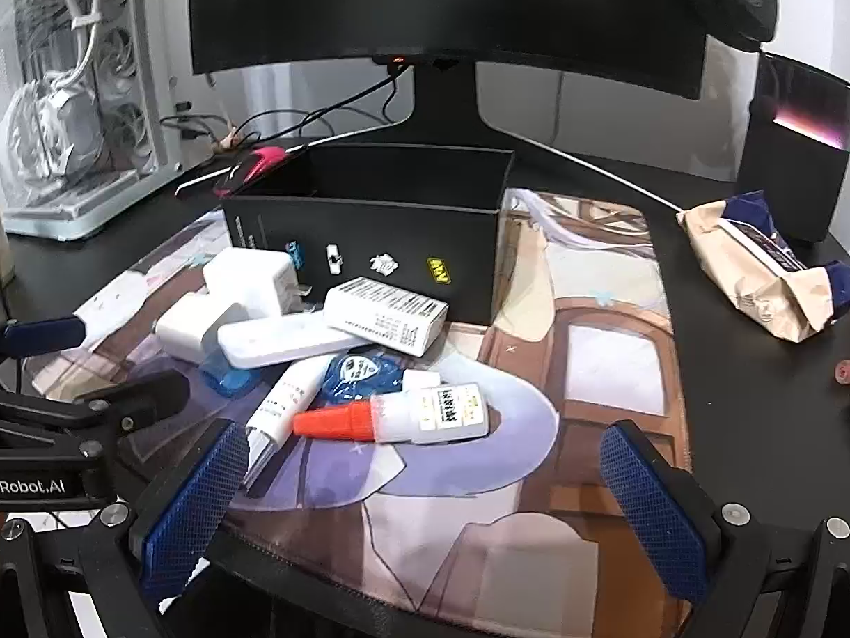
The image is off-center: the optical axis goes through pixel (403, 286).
Tell me the coordinates of the red-capped glue bottle in the camera's frame of reference, where the axes are x right, y down, z forward, in cm.
[0.9, 4.6, 17.7]
